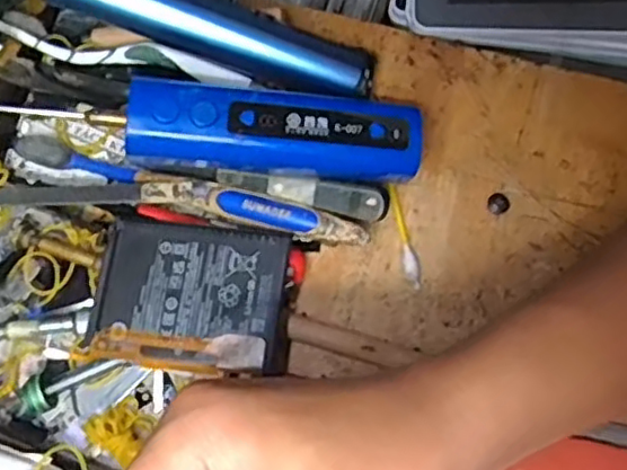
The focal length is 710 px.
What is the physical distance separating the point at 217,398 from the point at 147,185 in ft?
0.488

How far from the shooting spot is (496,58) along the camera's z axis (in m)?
0.368

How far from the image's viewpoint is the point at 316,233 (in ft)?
1.087

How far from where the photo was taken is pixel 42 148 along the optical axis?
35.5cm

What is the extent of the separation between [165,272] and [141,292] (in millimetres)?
13

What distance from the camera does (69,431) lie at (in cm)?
33.6

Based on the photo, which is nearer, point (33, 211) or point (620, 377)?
point (620, 377)

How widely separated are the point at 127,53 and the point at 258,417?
0.212 m

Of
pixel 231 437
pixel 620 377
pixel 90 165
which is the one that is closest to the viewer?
pixel 231 437

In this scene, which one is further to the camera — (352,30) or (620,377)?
(352,30)

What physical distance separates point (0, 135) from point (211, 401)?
0.209m

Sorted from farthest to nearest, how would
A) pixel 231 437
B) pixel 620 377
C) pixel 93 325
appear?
pixel 93 325, pixel 620 377, pixel 231 437

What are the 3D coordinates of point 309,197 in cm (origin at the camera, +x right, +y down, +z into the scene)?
(-0.2, -1.8, 33.4)

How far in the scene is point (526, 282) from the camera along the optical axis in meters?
0.344

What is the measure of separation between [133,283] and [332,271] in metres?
0.093

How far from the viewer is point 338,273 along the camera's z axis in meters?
0.352

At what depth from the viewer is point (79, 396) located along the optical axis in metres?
0.339

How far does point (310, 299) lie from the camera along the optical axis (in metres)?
0.349

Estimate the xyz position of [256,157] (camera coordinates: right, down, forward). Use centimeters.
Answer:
(-2.5, -3.5, 31.5)

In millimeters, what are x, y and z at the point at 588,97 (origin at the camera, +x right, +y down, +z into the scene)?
(142, -71, 358)

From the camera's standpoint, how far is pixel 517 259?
346 mm

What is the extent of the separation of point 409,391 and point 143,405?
154 millimetres

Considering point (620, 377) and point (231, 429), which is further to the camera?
point (620, 377)
